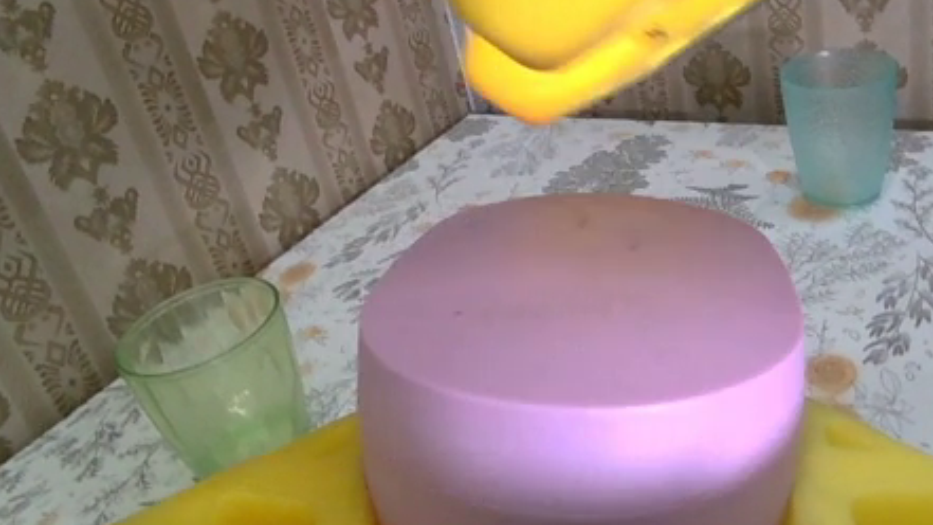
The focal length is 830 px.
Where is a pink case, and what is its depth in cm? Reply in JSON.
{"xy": [578, 384], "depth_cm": 5.8}
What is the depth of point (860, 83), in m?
0.592
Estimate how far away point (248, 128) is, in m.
0.662
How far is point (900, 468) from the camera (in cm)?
7.1
